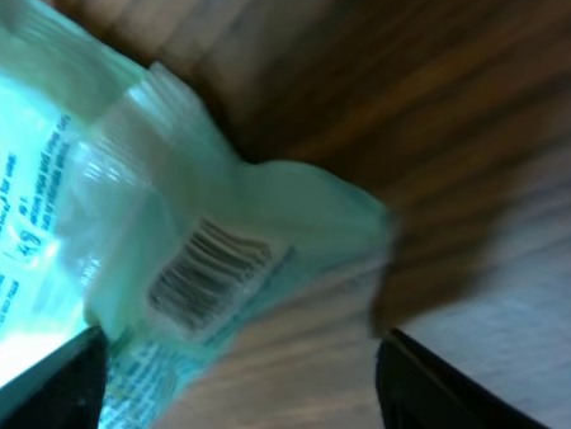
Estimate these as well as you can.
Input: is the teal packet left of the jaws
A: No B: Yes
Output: B: Yes
